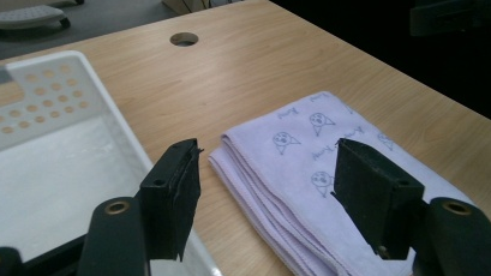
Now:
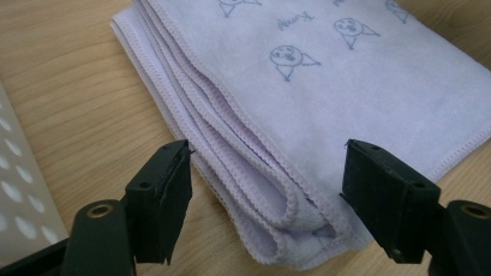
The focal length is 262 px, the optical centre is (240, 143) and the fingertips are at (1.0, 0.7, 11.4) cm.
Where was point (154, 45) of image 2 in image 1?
[241, 176]
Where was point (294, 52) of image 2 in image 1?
[325, 176]
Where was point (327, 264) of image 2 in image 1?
out of view
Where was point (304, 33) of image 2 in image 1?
[329, 161]
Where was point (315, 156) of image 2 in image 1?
[347, 246]
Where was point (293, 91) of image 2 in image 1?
[329, 204]
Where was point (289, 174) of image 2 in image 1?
[336, 259]
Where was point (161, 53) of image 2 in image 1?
[247, 181]
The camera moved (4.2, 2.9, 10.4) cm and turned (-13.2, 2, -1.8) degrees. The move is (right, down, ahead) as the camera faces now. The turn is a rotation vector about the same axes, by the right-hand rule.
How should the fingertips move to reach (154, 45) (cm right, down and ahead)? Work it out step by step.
Same point in image 1: (241, 176)
Lens distortion: small
Without the rotation = (241, 176) rotated by (13.2, -2, 1.8) degrees = (232, 115)
Disparity in x = 232 - 154 = 78 px
Pixels from centre = 232 - 240 = -8 px
Depth = (focal length * move right - pixels from centre * move ahead) / disparity = (262 * 4.2 - (-8) * 10.4) / 78 = (1100.4 - (-83.2)) / 78 = 1183.6 / 78 = 15.2 cm
Right of the camera = (x - centre x) * depth / focal length = (154 - 240) * 15.2 / 262 = -5.0 cm
Down from the camera = (y - centre y) * depth / focal length = (45 - 143) * 15.2 / 262 = -5.7 cm
Offset = (right, down, depth) - fingertips = (-5.0, -5.7, 15.2) - (1.0, 0.7, 11.4) = (-6.0, -6.4, 3.8) cm
Is that point where the fingertips would close? no
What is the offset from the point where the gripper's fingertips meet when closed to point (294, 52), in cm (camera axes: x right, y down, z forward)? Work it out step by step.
Same point in image 1: (325, 176)
Lens distortion: small
Without the rotation = (325, 176) rotated by (13.2, -2, 1.8) degrees = (315, 118)
Disparity in y = 118 - 52 = 66 px
Pixels from centre = 118 - 143 = -25 px
Depth = (focal length * move down - pixels from centre * move ahead) / disparity = (262 * 2.9 - (-25) * 10.4) / 66 = (759.8 - (-260)) / 66 = 1019.8 / 66 = 15.5 cm
Right of the camera = (x - centre x) * depth / focal length = (294 - 240) * 15.5 / 262 = 3.2 cm
Down from the camera = (y - centre y) * depth / focal length = (52 - 143) * 15.5 / 262 = -5.4 cm
Offset = (right, down, depth) - fingertips = (3.2, -5.4, 15.5) - (1.0, 0.7, 11.4) = (2.2, -6.1, 4.1) cm
Is that point where the fingertips would close? no
